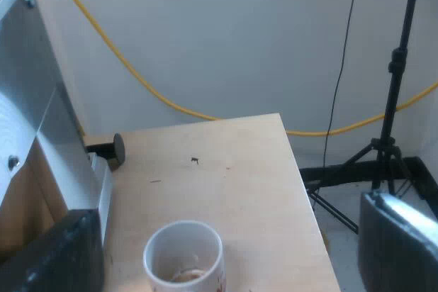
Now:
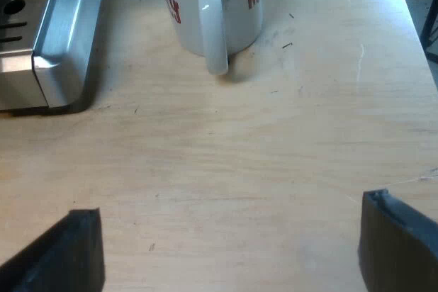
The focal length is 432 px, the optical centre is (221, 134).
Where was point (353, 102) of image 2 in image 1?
out of view
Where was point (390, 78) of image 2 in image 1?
out of view
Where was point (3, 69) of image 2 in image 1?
out of view
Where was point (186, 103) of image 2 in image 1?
out of view
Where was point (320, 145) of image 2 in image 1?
out of view
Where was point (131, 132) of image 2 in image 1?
out of view
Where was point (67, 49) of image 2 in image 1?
out of view
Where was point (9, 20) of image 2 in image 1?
out of view
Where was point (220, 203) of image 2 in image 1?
out of view
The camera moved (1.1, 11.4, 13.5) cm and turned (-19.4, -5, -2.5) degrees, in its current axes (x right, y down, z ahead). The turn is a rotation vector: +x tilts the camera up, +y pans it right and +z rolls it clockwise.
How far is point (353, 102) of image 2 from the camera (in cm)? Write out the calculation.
Match in image 1: out of view, so can't triangulate
Depth by eye ≈ 33.5 cm
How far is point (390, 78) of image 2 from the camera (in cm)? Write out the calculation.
Match in image 1: out of view, so can't triangulate
Depth by eye ≈ 34.3 cm
